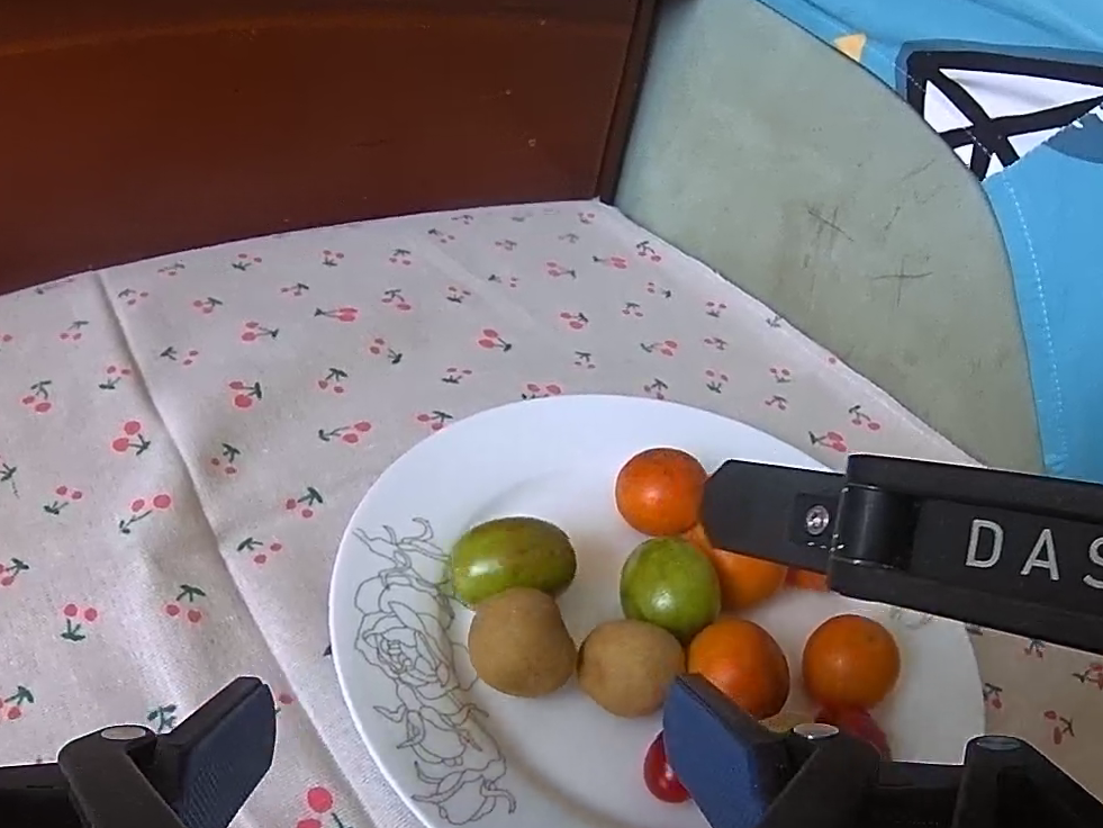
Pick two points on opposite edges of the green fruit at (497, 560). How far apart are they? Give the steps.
Physical span ≈ 3.4 cm
Edge pixels: (451, 568), (572, 549)
Span in pixels = √((572 - 451)² + (568 - 549)²) = 122 px
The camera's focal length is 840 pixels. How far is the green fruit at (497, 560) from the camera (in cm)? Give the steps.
Depth = focal length · physical span / span in pixels = 840 · 3.4 / 122 = 23.4 cm
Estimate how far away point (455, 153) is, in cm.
42.4
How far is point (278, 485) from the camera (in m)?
0.269
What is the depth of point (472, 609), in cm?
23.5
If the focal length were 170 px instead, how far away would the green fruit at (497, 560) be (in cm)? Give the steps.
Depth = focal length · physical span / span in pixels = 170 · 3.4 / 122 = 4.7 cm
